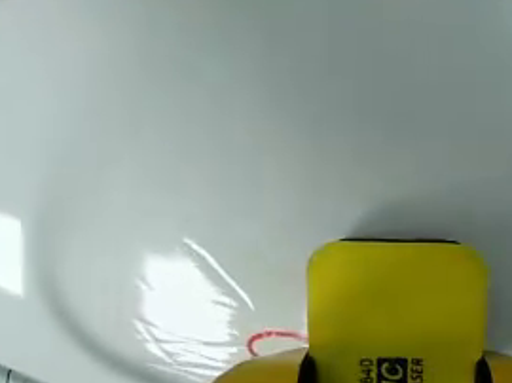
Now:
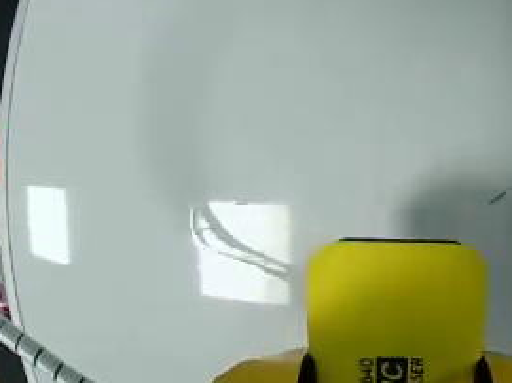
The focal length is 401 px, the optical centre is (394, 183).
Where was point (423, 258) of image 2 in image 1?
moved
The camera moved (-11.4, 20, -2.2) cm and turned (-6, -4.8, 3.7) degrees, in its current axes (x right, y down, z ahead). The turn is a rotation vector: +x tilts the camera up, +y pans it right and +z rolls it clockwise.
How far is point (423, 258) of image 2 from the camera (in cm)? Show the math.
Match in image 1: it moved, so can't triangulate
Estimated depth ~ 9.9 cm
